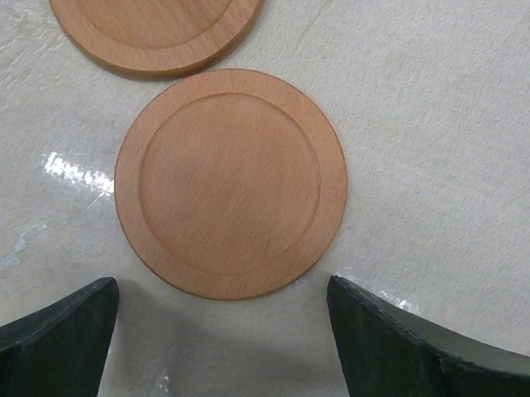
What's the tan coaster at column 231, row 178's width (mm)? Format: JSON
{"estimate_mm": 92}
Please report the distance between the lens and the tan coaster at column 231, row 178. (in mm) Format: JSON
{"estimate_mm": 150}
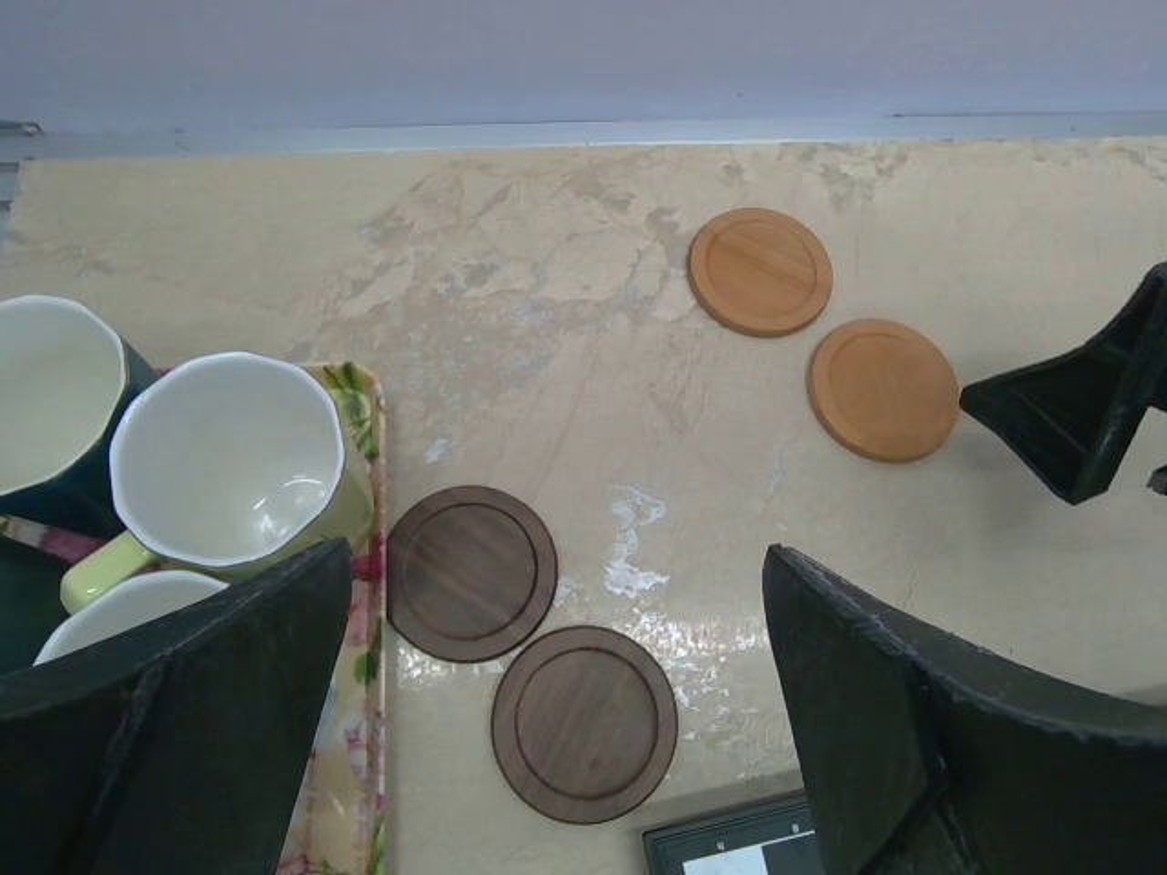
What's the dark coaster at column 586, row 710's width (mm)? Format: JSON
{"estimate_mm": 89}
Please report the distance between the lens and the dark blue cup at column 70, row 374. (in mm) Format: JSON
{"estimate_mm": 274}
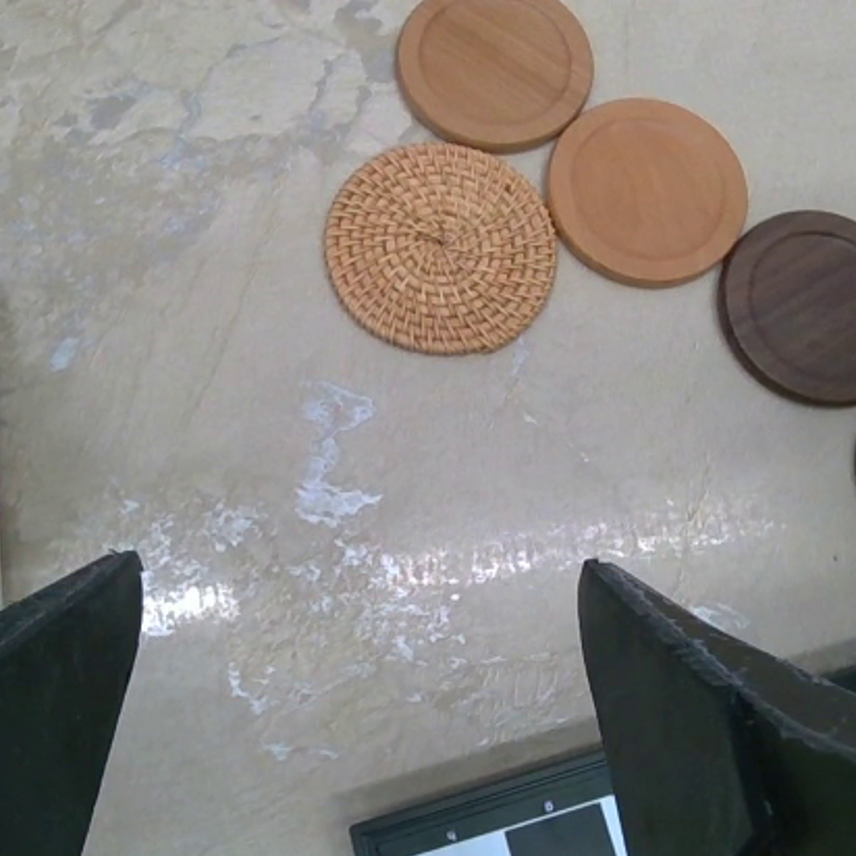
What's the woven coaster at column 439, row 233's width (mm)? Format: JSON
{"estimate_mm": 99}
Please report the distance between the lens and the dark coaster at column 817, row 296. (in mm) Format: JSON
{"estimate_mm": 348}
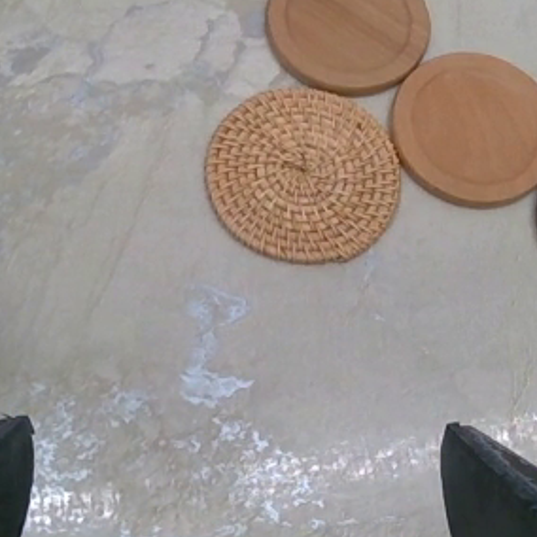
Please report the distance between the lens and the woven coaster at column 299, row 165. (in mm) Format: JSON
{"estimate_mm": 375}
